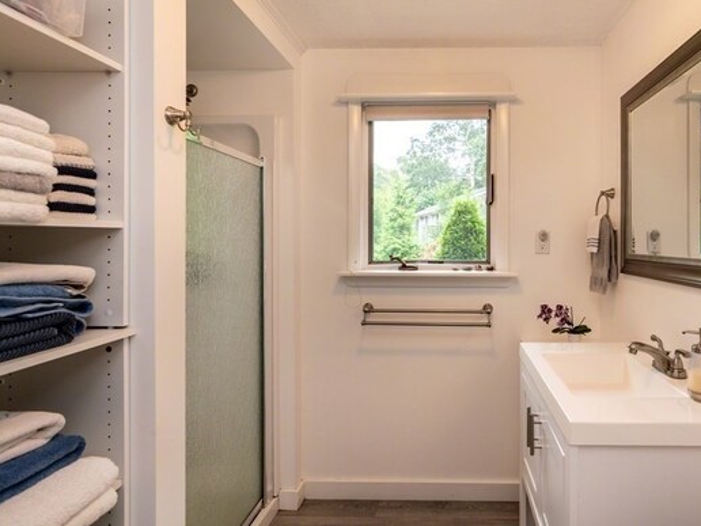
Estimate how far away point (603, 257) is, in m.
1.952
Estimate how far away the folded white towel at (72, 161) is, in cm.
99.7
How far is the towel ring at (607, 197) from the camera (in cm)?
208.0
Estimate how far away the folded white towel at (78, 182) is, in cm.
100.0
